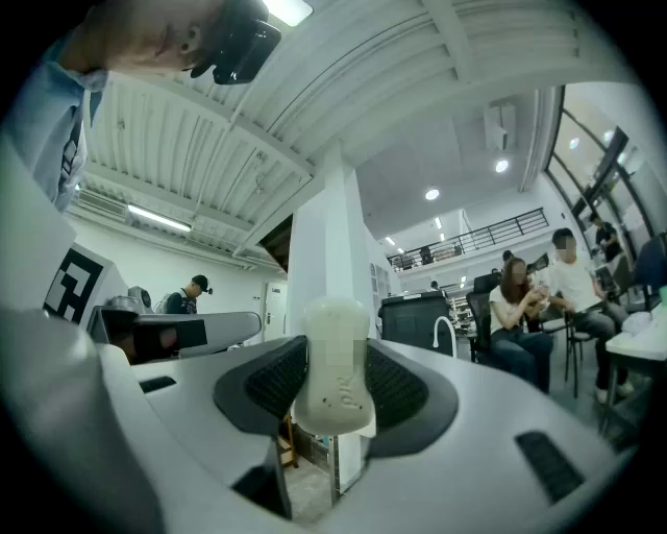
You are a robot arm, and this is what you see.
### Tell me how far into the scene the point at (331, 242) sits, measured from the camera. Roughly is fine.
1070 millimeters.

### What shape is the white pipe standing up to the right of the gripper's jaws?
Curved like an upside-down U

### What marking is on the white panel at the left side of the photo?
It has a black and white square pattern, like a printed marker.

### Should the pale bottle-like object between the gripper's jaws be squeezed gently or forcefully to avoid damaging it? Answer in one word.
Gently

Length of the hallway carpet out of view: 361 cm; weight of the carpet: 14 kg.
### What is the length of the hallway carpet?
361 cm

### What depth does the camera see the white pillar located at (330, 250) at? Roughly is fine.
1058 millimeters.

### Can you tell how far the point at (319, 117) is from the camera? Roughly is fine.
1143 millimeters.

